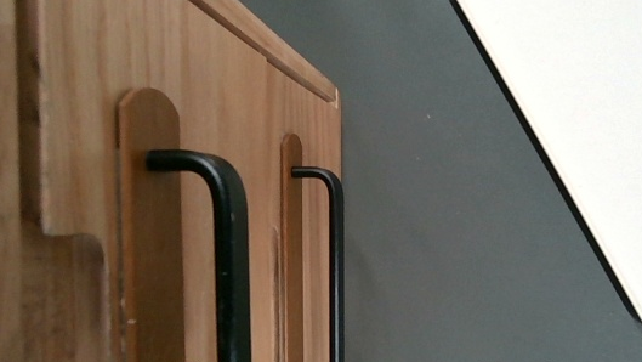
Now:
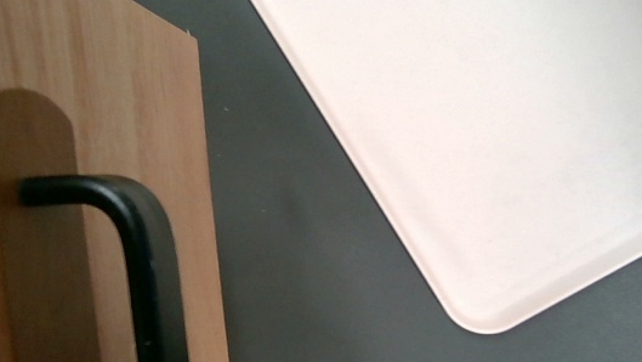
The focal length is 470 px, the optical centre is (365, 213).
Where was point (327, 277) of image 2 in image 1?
[517, 279]
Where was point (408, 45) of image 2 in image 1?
[616, 66]
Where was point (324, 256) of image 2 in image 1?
[516, 260]
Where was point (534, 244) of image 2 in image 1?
out of view
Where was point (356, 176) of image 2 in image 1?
[554, 185]
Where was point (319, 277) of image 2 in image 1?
[510, 279]
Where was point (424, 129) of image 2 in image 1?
[626, 144]
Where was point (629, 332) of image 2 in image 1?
out of view
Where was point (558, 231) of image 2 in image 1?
out of view
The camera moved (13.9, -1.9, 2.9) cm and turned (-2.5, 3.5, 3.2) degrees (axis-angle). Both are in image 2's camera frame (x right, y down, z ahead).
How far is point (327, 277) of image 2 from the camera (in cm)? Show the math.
Match in image 1: (517, 279)
Lens distortion: small
With the camera's turn undone = (517, 279) rotated by (2.5, -3.5, -3.2) degrees = (488, 250)
Disparity in x = 488 - 327 = 161 px
Pixels from centre = 488 - 365 = 123 px
Depth = (focal length * move right - pixels from centre * move ahead) / disparity = (470 * 13.9 - 123 * 2.9) / 161 = (6533 - 356.7) / 161 = 6176.3 / 161 = 38.4 cm
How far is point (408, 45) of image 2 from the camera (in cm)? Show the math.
Match in image 1: (616, 66)
Lens distortion: small
With the camera's turn undone = (616, 66) rotated by (2.5, -3.5, -3.2) degrees = (575, 35)
Disparity in x = 575 - 408 = 167 px
Pixels from centre = 575 - 365 = 210 px
Depth = (focal length * move right - pixels from centre * move ahead) / disparity = (470 * 13.9 - 210 * 2.9) / 167 = (6533 - 609) / 167 = 5924 / 167 = 35.5 cm
